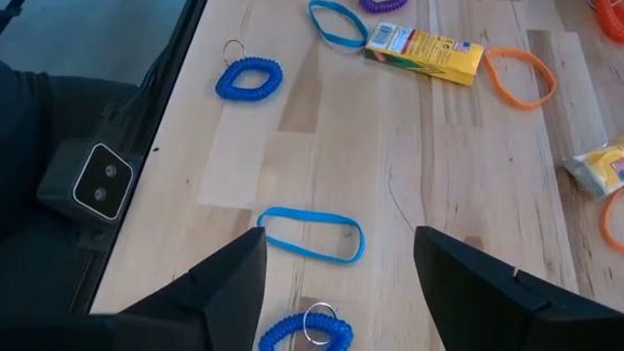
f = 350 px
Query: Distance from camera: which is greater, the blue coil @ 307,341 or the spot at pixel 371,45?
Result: spot at pixel 371,45
